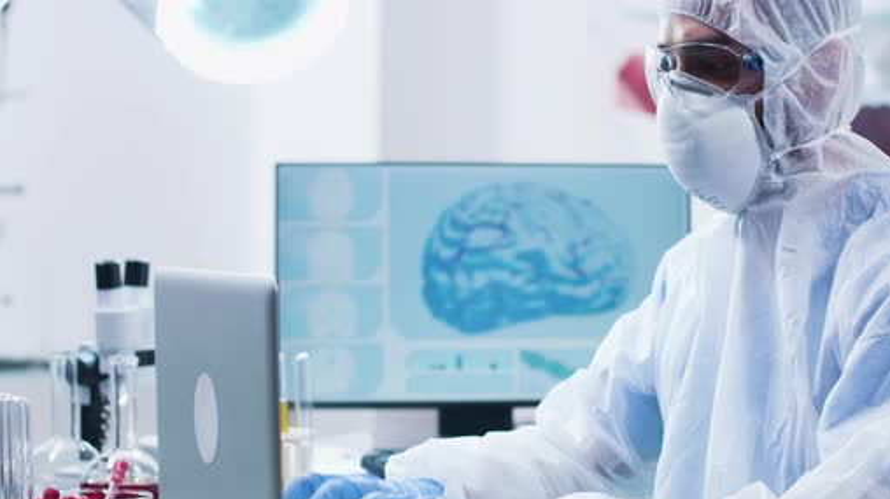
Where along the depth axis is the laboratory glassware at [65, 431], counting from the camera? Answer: 87.5 inches
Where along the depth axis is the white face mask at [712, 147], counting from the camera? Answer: 74.9 inches
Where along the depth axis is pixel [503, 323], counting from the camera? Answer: 92.0 inches
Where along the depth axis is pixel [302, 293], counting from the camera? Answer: 90.9 inches
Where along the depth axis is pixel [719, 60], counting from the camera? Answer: 75.6 inches
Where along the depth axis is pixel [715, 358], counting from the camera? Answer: 77.1 inches
